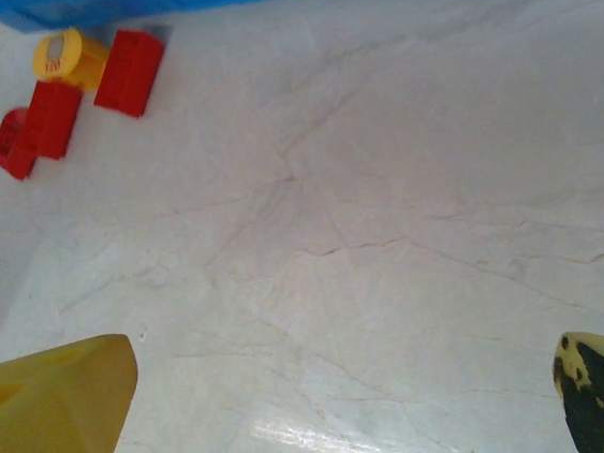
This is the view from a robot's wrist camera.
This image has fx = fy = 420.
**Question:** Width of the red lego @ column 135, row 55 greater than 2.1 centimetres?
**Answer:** Yep.

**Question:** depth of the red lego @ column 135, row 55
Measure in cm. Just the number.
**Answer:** 31.7

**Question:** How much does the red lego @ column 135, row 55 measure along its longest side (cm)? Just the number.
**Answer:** 6.1

